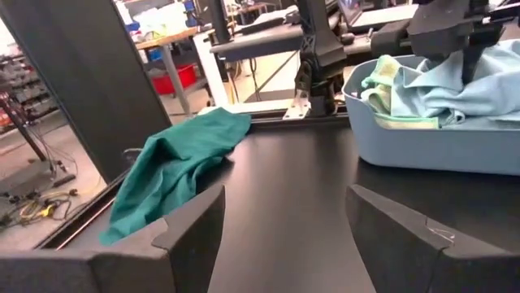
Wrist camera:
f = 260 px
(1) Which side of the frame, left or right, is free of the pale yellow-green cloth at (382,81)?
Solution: left
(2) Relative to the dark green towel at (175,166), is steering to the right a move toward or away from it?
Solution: away from
